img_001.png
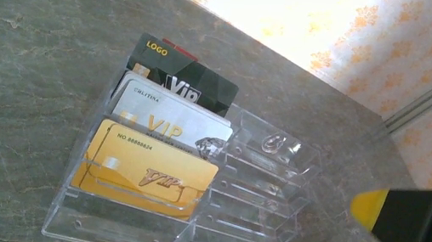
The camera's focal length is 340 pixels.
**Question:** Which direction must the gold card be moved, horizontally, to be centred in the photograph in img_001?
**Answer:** right

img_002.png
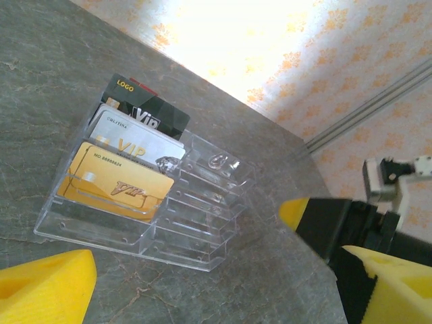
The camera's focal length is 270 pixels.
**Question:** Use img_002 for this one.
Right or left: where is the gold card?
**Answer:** left

